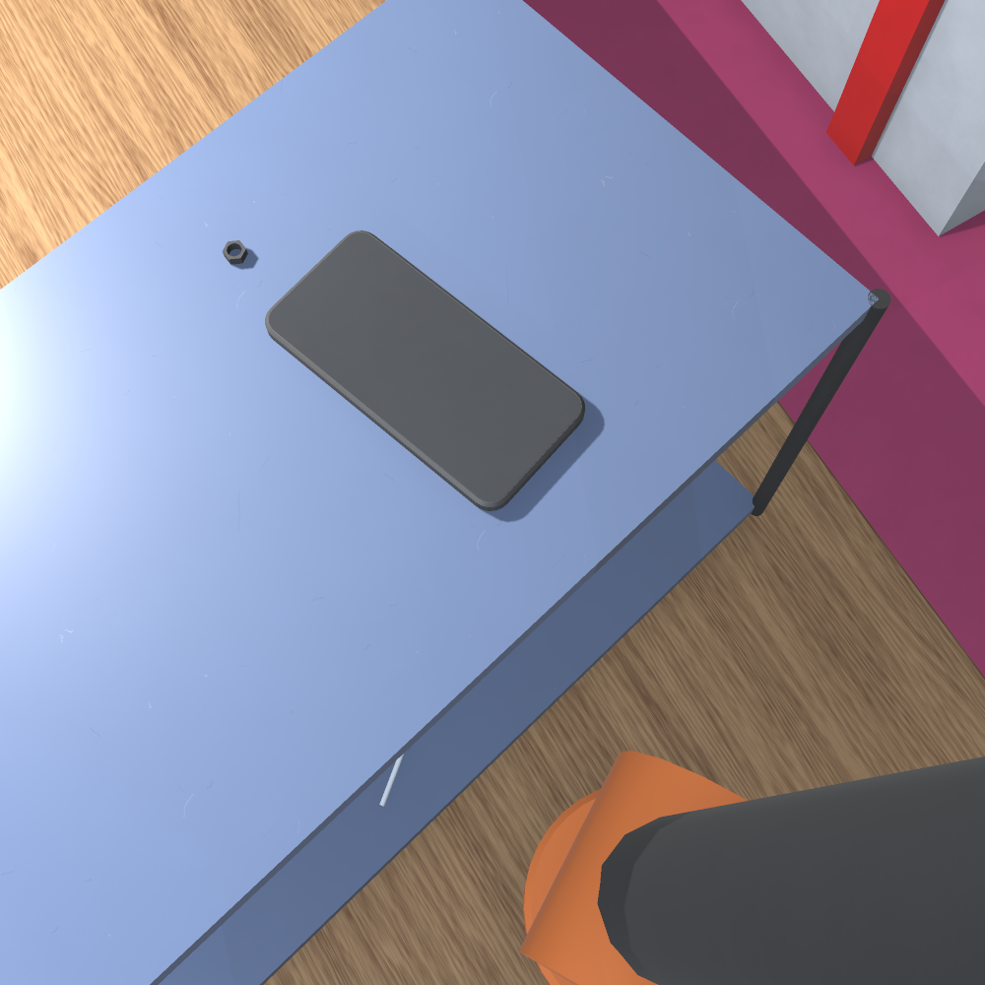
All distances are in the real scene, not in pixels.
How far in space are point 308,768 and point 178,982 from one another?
311 millimetres

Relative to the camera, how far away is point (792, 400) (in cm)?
165.4

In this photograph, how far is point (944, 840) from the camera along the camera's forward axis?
27.3 cm

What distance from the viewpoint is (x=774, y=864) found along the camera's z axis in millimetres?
376

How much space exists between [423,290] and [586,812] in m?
0.347

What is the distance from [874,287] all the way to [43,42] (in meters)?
1.129

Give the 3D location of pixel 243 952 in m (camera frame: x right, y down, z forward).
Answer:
(-0.147, 0.273, 0.749)

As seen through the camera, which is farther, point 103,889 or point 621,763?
point 621,763

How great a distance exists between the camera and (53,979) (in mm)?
485

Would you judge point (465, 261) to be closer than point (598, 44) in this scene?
Yes

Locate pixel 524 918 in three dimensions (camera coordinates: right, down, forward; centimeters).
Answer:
(1.9, 25.4, 75.5)

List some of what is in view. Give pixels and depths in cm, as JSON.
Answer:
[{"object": "nut", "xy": [232, 246], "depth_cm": 59.2}]

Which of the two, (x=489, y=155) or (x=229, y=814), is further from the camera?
(x=489, y=155)

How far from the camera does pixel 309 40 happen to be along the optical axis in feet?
3.262

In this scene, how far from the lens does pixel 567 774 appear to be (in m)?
0.799

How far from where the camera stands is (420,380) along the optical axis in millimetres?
562

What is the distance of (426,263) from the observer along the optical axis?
592mm

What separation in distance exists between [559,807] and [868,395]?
1.026 metres
